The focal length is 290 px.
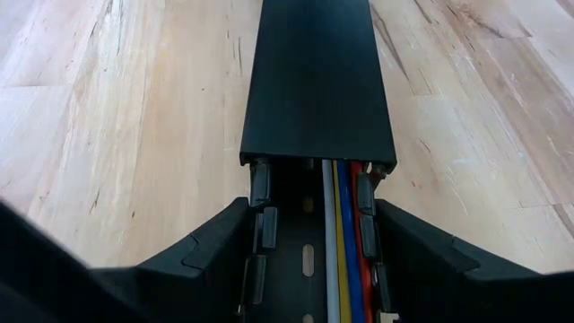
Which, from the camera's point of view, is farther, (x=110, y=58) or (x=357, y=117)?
(x=110, y=58)

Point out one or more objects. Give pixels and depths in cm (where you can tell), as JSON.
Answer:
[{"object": "duct cover", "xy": [318, 82], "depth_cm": 10.4}, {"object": "cables", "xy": [340, 243]}]

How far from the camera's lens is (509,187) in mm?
147

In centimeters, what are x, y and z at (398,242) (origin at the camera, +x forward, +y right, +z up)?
(8.4, 3.2, -2.2)

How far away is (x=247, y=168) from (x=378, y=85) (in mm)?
74

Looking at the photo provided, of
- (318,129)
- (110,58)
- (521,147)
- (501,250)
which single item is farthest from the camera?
(110,58)

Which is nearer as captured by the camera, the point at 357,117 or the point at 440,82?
the point at 357,117

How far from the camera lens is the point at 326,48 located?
0.113 m

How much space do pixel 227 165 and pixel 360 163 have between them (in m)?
0.075

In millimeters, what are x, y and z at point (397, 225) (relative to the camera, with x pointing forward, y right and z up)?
(84, 31, -18)

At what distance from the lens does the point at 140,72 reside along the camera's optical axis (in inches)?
6.93

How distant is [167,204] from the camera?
135mm

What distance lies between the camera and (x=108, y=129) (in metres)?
0.154

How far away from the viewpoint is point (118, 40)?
19.0 centimetres

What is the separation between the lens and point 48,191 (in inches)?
5.32

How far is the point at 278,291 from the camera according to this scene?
8.4 cm

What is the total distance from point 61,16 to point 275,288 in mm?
237

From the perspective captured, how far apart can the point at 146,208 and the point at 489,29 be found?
0.847 feet
